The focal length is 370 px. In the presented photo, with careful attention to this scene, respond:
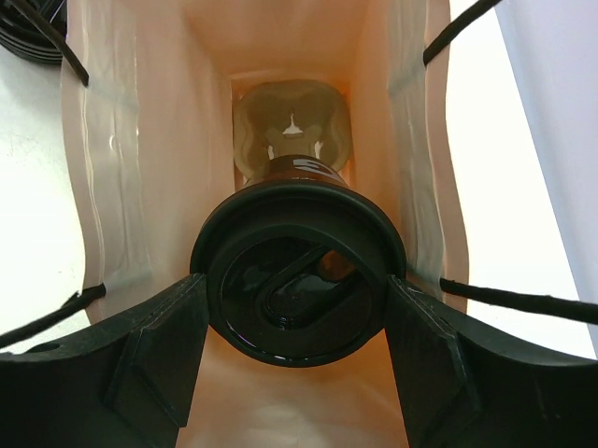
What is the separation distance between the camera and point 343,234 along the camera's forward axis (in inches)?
5.00

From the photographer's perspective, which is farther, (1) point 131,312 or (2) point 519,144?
(2) point 519,144

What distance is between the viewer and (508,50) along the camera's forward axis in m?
0.522

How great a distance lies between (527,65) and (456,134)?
16.4cm

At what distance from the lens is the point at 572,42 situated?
1.520ft

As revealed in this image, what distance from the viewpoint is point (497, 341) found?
78 millimetres

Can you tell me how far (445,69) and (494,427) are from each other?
3.43 inches

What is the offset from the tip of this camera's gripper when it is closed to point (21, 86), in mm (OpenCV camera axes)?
(-228, -133, 154)

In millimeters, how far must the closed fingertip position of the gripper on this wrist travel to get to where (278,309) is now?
17

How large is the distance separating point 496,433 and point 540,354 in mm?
16

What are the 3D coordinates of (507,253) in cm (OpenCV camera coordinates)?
(30.1, 4.4, 52.1)

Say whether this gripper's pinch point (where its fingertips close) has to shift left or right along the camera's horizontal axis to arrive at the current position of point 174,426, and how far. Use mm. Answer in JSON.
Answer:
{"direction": "left", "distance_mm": 33}

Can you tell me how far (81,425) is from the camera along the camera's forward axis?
6.2 cm

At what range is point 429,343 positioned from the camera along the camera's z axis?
0.311ft

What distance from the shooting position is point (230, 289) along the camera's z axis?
137 millimetres

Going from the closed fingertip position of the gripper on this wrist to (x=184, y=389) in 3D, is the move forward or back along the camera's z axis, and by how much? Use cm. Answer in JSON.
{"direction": "back", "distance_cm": 3.3}

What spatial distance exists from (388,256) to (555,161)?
54.1 cm

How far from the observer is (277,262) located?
0.135 m

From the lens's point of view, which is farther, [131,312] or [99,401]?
[131,312]

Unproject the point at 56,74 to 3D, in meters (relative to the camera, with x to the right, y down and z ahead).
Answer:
(-0.207, -0.128, 0.313)

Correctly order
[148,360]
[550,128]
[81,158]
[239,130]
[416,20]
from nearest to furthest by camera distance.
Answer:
[148,360], [416,20], [81,158], [239,130], [550,128]

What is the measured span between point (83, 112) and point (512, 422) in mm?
160

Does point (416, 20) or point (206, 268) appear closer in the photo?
point (416, 20)

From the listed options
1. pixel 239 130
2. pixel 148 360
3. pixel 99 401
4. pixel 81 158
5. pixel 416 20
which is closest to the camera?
pixel 99 401

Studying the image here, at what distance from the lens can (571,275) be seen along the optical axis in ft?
1.883

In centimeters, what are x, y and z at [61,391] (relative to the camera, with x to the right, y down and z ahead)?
(-3.6, 2.6, 5.6)

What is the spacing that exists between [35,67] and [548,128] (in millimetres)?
628
